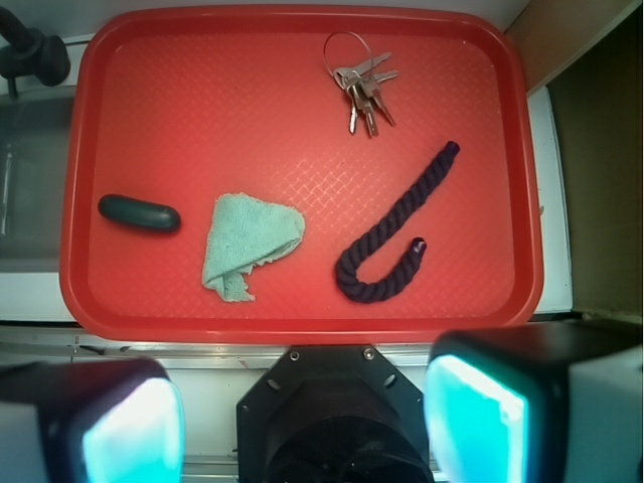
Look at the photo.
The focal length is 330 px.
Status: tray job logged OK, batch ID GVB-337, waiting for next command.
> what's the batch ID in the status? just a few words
Batch ID is GVB-337.
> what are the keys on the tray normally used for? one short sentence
They're used for opening and closing locks.
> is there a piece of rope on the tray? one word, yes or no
Yes
> At what distance from the camera does the pickle near (139,213) appear? No need to be exact.
The camera sees the pickle near (139,213) at a depth of 274 mm.
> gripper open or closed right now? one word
Open
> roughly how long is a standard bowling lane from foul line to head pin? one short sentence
It's about 18.3 metres, or 60 feet.
